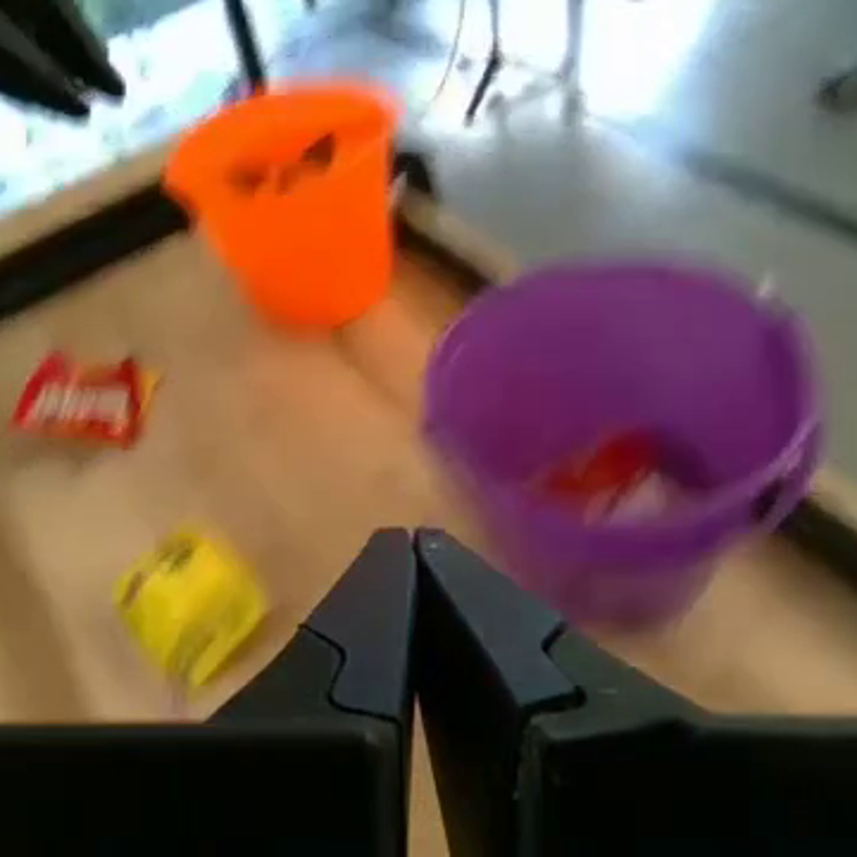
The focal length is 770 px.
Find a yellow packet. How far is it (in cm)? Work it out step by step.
Pixel: (191, 598)
Opposite edges: (143, 647), (240, 560)
Size in pixels = sqrt((240 - 143)**2 + (647 - 560)**2) = 130 px
Physical size ~ 6.4 cm
Distance from the camera = focal length * physical size / size in pixels = 770 * 6.4 / 130 = 37.9 cm
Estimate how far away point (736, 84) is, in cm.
224.5
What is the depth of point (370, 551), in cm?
9.7
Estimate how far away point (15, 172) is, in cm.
278.2
